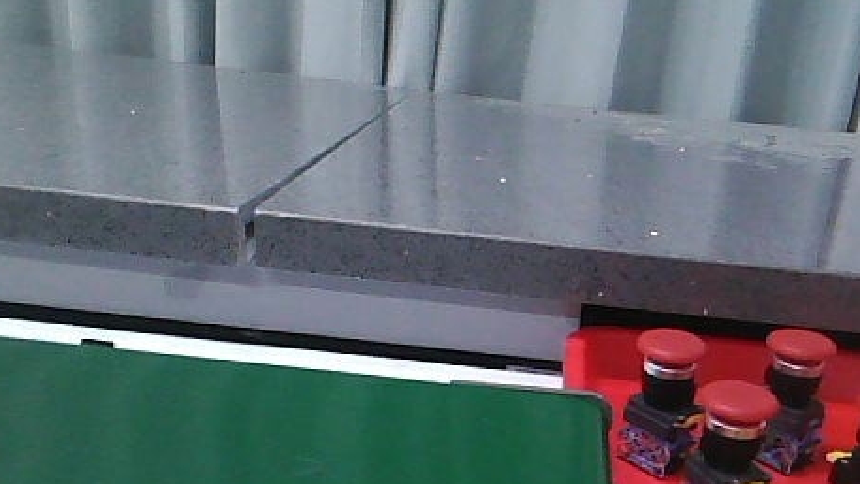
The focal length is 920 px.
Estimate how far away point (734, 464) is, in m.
0.44
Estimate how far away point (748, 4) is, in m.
1.19
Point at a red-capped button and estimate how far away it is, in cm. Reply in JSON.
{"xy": [665, 345], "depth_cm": 49.4}
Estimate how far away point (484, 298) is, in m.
0.62
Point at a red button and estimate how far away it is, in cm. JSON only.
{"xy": [736, 402], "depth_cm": 43.6}
